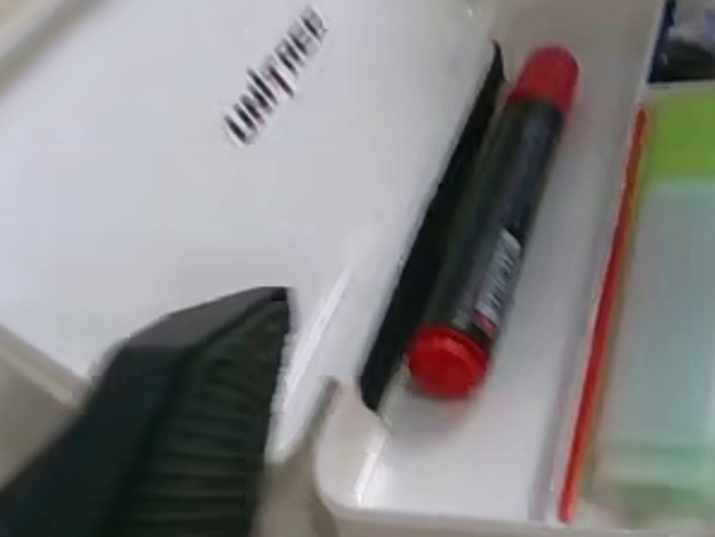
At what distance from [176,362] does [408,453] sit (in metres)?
0.113

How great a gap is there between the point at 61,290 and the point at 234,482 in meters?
0.090

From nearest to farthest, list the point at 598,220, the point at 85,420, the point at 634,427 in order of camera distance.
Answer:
1. the point at 85,420
2. the point at 634,427
3. the point at 598,220

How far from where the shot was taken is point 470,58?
0.260m

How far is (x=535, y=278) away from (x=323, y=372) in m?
0.053

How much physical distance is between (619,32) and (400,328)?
4.78 inches

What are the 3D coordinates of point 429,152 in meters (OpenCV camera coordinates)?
(0.018, -0.029, 0.234)

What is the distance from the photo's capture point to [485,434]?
0.602ft

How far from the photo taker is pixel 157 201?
0.594ft

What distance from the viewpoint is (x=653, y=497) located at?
15.3 cm

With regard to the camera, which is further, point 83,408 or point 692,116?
point 692,116

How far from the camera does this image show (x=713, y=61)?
240mm

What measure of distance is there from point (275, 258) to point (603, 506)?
80 mm

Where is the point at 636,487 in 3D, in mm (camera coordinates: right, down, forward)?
(47, 37, 154)

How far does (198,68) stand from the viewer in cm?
19.5

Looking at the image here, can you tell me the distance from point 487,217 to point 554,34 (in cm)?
9.1

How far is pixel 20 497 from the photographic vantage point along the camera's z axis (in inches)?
2.69

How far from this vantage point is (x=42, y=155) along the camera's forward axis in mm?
171

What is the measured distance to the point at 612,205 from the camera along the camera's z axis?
0.702 ft

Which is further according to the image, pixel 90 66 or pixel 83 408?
pixel 90 66

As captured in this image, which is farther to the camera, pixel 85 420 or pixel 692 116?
pixel 692 116

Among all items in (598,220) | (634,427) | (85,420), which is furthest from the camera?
(598,220)

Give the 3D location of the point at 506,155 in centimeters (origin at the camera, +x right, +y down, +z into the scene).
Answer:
(3.6, -2.7, 22.5)
